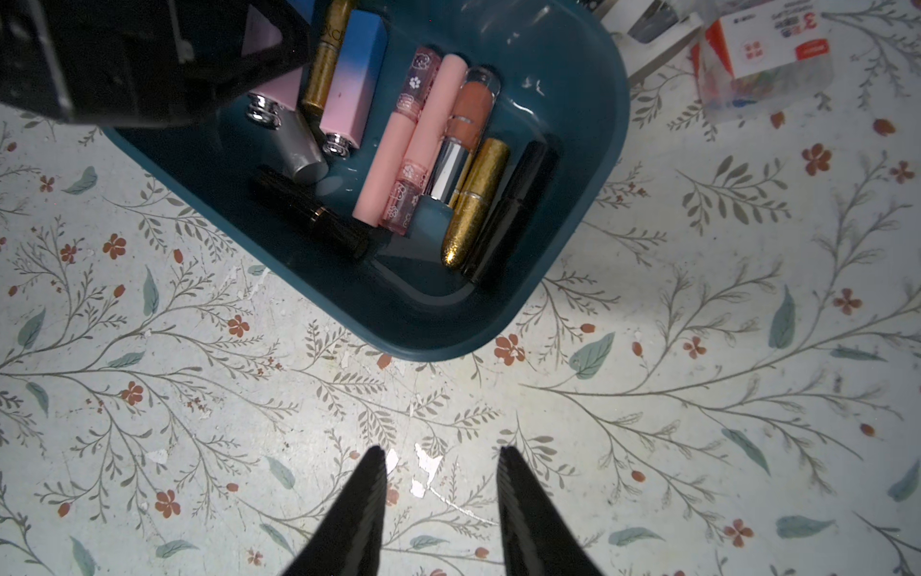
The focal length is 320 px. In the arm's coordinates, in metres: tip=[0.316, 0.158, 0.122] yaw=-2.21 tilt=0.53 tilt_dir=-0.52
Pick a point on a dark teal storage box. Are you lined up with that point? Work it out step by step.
Dark teal storage box: at (407, 305)
Spot straight below the gripper: (461, 380)
Error right in the picture ≈ -0.033 m
Error up in the picture ≈ 0.045 m
Picture right, in the arm's axes = (cos(yaw), sin(yaw)) = (cos(-2.21), sin(-2.21)) = (-0.597, -0.803)
Picture up, in the arm's axes = (-sin(yaw), cos(yaw)) = (0.803, -0.597)
Move = error right * picture right + error up * picture up = -0.033 * (-0.597, -0.803) + 0.045 * (0.803, -0.597) = (0.056, 0.000) m
Target = tip + move = (0.316, 0.158) + (0.056, 0.000) = (0.372, 0.158) m
Distance to move = sqrt(0.056^2 + 0.000^2) = 0.056 m
Lined up (within 0.02 m)? 0.056 >= 0.02, so no
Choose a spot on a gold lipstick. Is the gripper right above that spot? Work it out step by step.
Gold lipstick: at (475, 198)
Spot straight below the gripper: (461, 380)
Error right in the picture ≈ 0.009 m
Error up in the picture ≈ 0.102 m
Picture right, in the arm's axes = (cos(yaw), sin(yaw)) = (cos(-2.21), sin(-2.21)) = (-0.597, -0.803)
Picture up, in the arm's axes = (-sin(yaw), cos(yaw)) = (0.803, -0.597)
Move = error right * picture right + error up * picture up = 0.009 * (-0.597, -0.803) + 0.102 * (0.803, -0.597) = (0.077, -0.068) m
Target = tip + move = (0.316, 0.158) + (0.077, -0.068) = (0.393, 0.090) m
Distance to move = sqrt(0.077^2 + (-0.068)^2) = 0.103 m
Lined up (within 0.02 m)? 0.103 >= 0.02, so no
